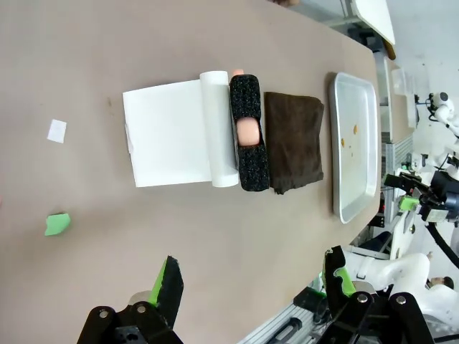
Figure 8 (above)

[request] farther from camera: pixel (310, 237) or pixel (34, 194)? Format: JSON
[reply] {"value": "pixel (310, 237)"}
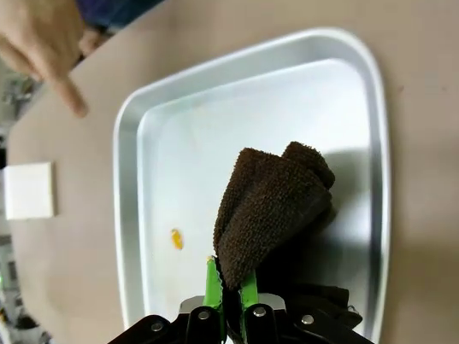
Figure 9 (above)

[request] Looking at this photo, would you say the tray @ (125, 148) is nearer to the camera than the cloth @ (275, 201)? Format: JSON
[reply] {"value": false}
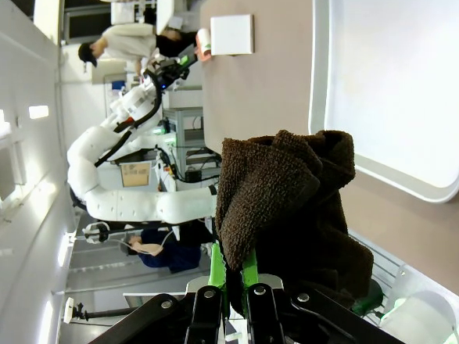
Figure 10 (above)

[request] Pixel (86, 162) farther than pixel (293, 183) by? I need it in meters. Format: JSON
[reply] {"value_m": 0.847}
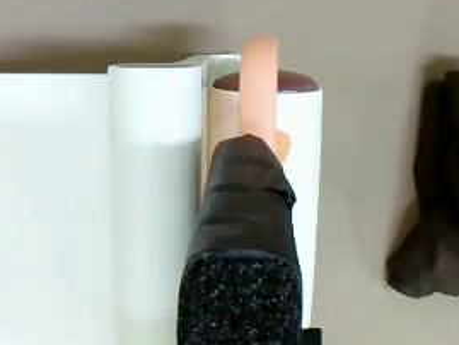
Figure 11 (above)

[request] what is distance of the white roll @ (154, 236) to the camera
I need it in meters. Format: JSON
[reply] {"value_m": 0.168}
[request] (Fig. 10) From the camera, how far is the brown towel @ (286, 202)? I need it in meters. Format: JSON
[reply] {"value_m": 0.119}
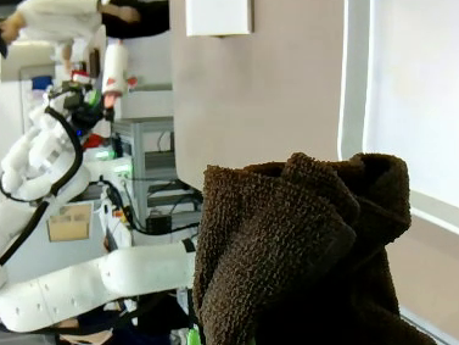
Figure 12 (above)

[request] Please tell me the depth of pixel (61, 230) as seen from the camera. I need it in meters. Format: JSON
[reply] {"value_m": 3.255}
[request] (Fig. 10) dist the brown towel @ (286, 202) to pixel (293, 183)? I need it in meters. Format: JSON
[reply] {"value_m": 0.009}
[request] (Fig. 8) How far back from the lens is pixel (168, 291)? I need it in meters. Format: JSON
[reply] {"value_m": 0.110}
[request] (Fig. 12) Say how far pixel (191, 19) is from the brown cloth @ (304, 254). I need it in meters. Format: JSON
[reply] {"value_m": 0.702}
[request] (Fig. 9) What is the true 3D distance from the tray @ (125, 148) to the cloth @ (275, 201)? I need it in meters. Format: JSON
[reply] {"value_m": 0.283}
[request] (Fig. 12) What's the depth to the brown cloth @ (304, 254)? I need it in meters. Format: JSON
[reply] {"value_m": 0.116}
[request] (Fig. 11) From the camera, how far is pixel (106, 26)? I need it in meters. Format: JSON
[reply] {"value_m": 0.239}
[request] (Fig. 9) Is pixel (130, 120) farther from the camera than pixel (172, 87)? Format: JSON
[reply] {"value": true}
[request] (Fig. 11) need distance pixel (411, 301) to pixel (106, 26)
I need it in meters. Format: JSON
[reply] {"value_m": 0.277}
